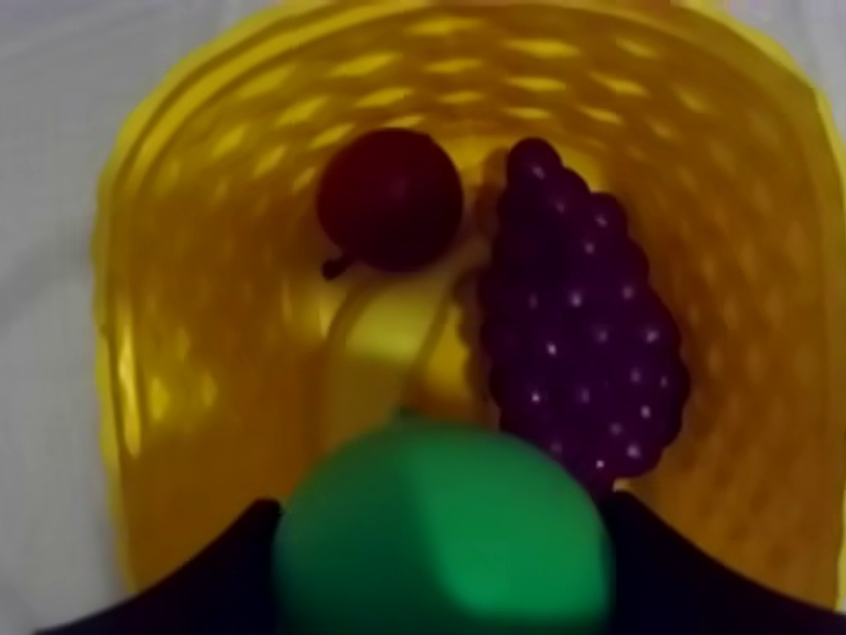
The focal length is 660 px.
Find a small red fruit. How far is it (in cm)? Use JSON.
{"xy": [389, 198], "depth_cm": 21.8}
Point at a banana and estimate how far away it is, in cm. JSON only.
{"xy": [384, 345], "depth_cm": 23.9}
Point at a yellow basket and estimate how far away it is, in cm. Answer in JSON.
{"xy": [188, 338], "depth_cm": 19.6}
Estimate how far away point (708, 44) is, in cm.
14.5
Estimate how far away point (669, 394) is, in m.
0.21
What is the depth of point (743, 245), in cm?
17.4
